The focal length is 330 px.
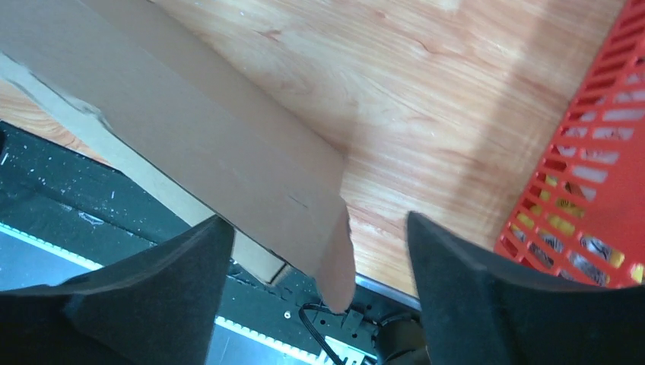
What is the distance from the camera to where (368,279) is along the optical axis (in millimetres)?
374

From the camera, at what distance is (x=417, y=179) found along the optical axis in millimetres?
349

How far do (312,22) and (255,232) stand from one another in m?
0.266

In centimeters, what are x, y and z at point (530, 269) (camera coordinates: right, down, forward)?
(5.4, 2.3, 8.3)

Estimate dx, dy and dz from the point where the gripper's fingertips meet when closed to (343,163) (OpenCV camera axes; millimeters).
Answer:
(31, -36, 195)

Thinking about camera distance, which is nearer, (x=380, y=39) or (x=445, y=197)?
(x=380, y=39)

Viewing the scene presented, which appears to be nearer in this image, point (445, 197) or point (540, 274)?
point (540, 274)

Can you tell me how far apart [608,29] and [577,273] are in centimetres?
24.5

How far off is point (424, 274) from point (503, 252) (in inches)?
9.76

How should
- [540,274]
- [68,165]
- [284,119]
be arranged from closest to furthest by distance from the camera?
[540,274]
[284,119]
[68,165]

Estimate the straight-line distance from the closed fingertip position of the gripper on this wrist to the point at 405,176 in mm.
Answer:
224

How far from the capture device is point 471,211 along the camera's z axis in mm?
350

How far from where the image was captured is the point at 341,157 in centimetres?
34.6

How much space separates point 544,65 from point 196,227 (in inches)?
14.11

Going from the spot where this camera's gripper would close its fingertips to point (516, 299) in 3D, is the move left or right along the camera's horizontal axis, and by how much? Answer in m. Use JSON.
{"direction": "right", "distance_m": 0.045}

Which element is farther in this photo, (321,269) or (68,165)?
(68,165)

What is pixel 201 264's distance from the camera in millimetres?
110

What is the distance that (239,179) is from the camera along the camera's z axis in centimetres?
14.5

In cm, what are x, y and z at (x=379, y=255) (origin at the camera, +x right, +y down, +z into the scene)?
(6.8, 8.4, 36.8)

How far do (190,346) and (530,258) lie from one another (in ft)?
0.926

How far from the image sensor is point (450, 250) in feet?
0.319

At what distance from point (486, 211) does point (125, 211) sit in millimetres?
408

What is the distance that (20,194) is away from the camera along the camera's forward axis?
1.253 feet

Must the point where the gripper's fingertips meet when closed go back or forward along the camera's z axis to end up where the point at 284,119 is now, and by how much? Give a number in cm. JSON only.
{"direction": "forward", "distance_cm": 16.9}

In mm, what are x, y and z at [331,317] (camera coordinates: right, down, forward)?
(14, 159, 379)

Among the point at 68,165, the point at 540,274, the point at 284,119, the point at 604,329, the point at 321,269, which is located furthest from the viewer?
the point at 68,165

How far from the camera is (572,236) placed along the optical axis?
0.239 m
